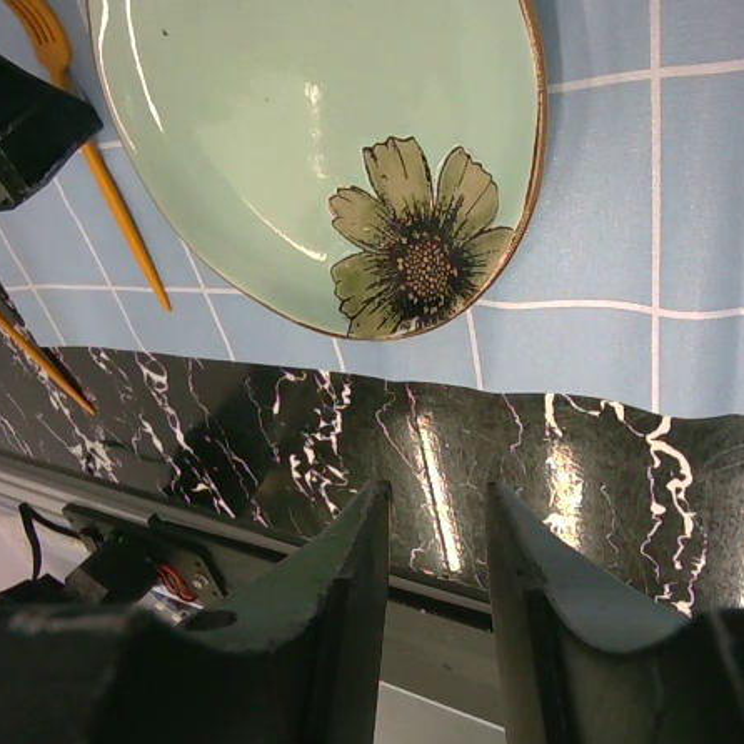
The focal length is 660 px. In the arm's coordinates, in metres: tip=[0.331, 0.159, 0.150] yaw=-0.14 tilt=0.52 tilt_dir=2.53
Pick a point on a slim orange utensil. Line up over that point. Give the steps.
Slim orange utensil: at (45, 32)
Where the gripper would land: (605, 261)
Gap right in the image: about -0.272 m
Gap up in the image: about 0.066 m
Image right, in the arm's axes = (cos(yaw), sin(yaw)) = (cos(-0.14), sin(-0.14)) = (0.990, -0.140)
Image up, in the arm's axes = (-sin(yaw), cos(yaw)) = (0.140, 0.990)
Move = gap right * image right + gap up * image up = -0.272 * (0.990, -0.140) + 0.066 * (0.140, 0.990) = (-0.260, 0.103) m
Goal = tip + move = (0.331, 0.159) + (-0.260, 0.103) = (0.071, 0.262) m
Distance to move = sqrt((-0.260)^2 + 0.103^2) = 0.280 m
Already lined up (within 0.02 m)? 0.280 >= 0.02, so no
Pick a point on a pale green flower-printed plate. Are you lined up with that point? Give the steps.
Pale green flower-printed plate: at (342, 150)
Where the gripper would land: (605, 261)
Gap right in the image: about -0.109 m
Gap up in the image: about 0.030 m
Image right, in the arm's axes = (cos(yaw), sin(yaw)) = (cos(-0.14), sin(-0.14)) = (0.990, -0.140)
Image up, in the arm's axes = (-sin(yaw), cos(yaw)) = (0.140, 0.990)
Move = gap right * image right + gap up * image up = -0.109 * (0.990, -0.140) + 0.030 * (0.140, 0.990) = (-0.104, 0.045) m
Goal = tip + move = (0.331, 0.159) + (-0.104, 0.045) = (0.227, 0.204) m
Distance to move = sqrt((-0.104)^2 + 0.045^2) = 0.113 m
Lined up (within 0.02 m)? 0.113 >= 0.02, so no
